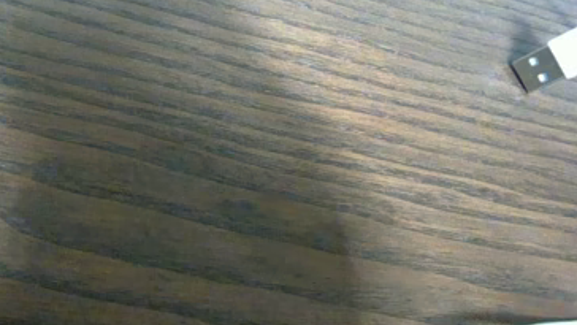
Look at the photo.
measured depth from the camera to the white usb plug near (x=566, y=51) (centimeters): 18.3
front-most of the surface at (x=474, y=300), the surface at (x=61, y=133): surface at (x=61, y=133)
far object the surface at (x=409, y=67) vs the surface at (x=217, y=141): surface at (x=409, y=67)
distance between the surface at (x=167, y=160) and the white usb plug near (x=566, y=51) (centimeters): 13.8
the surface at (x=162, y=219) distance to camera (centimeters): 11.8
